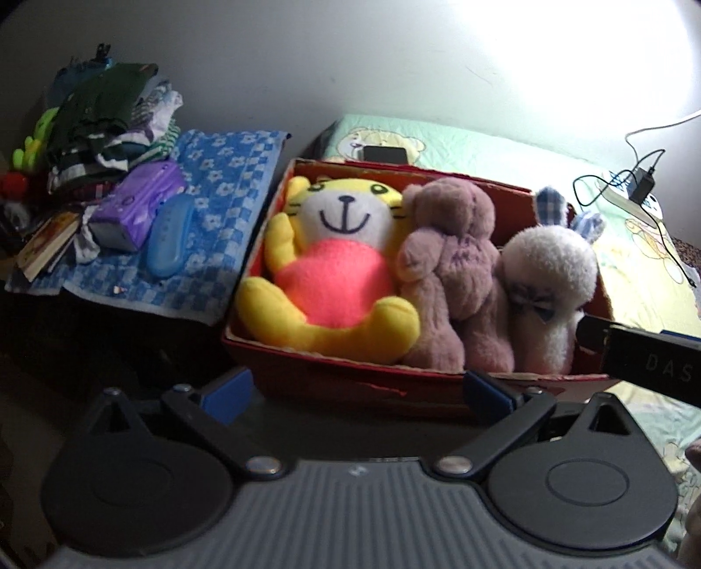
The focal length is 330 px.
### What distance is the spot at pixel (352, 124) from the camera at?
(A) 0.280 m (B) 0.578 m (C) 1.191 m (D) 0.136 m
(B)

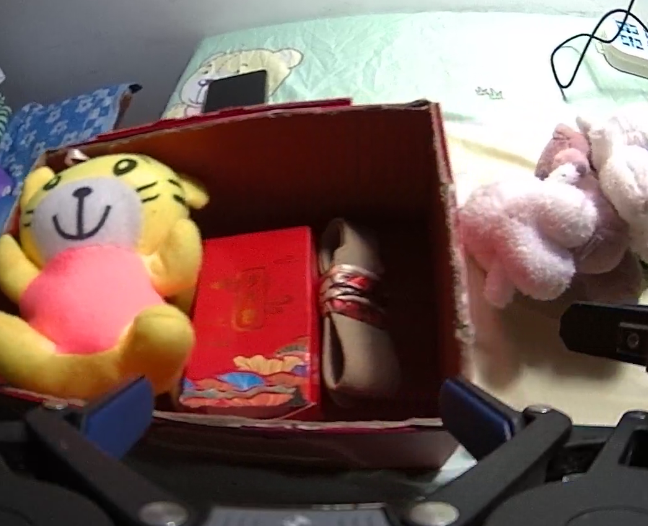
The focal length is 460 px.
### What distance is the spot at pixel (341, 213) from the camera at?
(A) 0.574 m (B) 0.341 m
(B)

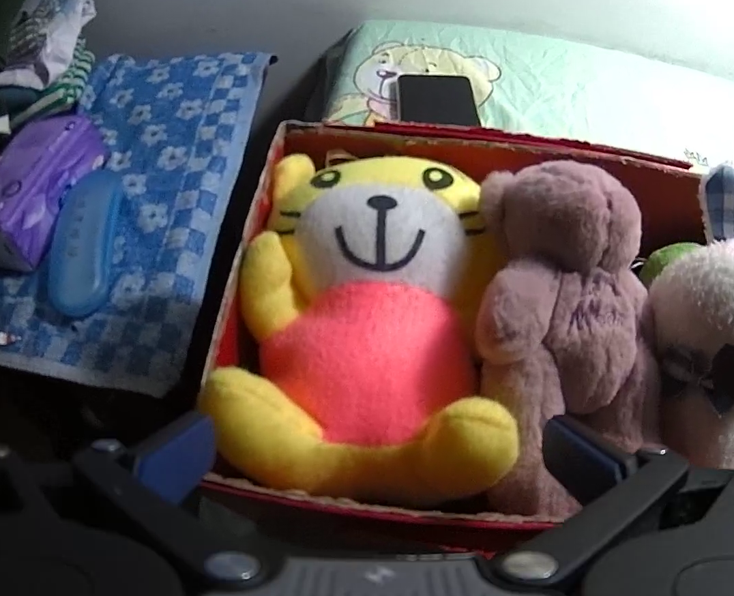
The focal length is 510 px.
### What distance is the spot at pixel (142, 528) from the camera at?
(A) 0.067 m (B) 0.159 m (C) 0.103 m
(A)

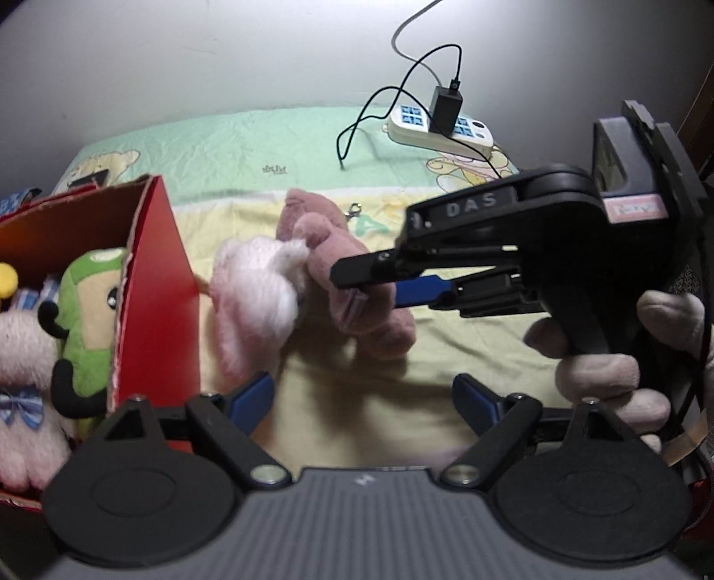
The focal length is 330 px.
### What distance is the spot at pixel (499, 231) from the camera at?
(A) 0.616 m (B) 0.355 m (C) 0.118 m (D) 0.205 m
(C)

